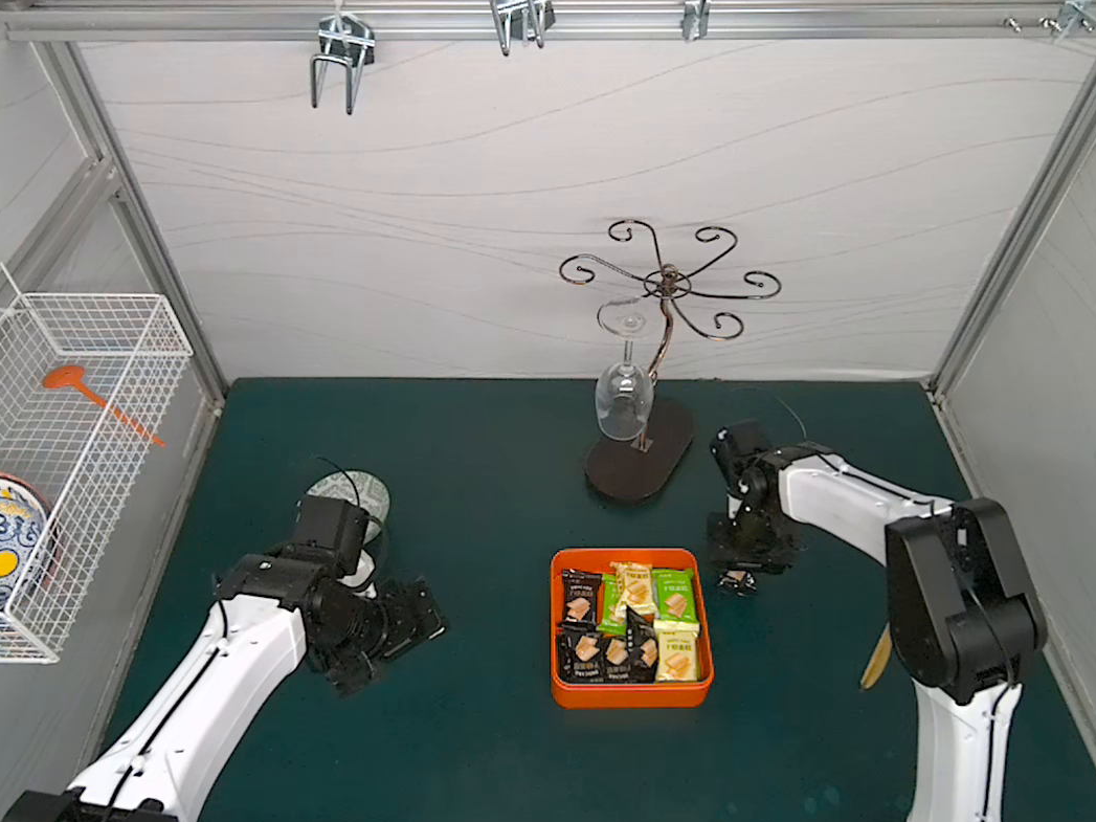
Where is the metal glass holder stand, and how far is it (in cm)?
(672, 425), 111.2 cm
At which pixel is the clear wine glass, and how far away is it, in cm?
(621, 400), 94.7 cm
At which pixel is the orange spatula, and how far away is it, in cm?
(69, 377), 79.2 cm
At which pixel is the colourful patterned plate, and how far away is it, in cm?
(4, 554), 63.5 cm
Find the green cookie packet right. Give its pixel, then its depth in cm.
(673, 590), 96.7 cm
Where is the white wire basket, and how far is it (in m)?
(15, 460), 0.734 m
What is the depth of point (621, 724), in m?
0.906
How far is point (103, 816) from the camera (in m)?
0.423
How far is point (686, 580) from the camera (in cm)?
97.5
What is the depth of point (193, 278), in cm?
110.3
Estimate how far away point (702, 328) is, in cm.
82.5
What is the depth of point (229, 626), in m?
0.540
